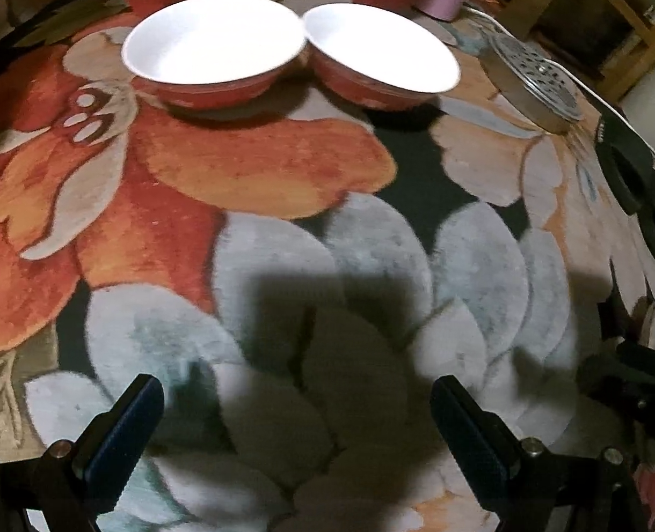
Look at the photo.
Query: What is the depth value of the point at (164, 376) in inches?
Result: Around 5.3 in.
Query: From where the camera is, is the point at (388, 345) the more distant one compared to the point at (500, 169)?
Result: no
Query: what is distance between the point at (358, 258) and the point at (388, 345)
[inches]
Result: 1.9 in
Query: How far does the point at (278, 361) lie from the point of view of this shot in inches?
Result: Approximately 5.9 in.
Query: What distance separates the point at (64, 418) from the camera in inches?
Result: 4.4 in or so.
